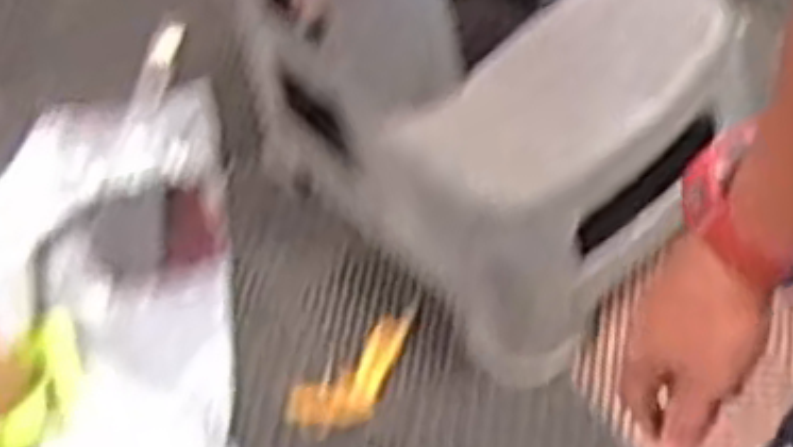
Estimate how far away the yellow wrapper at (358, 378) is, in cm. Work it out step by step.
Opposite edges: (284, 418), (418, 312)
Real size: about 19.9 cm
Size in pixels = sqrt((418 - 284)^2 + (418 - 312)^2) = 171 px
Focal length: about 1330 px
Distance from the camera = focal length * real size / size in pixels = 1330 * 19.9 / 171 = 154.8 cm
